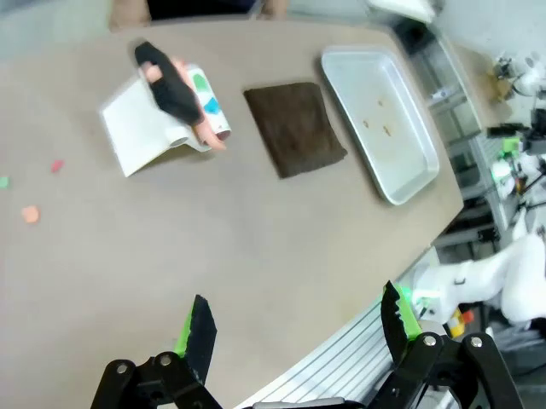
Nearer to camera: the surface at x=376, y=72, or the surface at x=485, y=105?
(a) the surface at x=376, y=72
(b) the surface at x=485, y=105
(a)

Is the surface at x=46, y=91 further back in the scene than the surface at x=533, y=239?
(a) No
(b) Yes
(a)

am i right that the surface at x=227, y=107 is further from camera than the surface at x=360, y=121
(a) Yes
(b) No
(b)

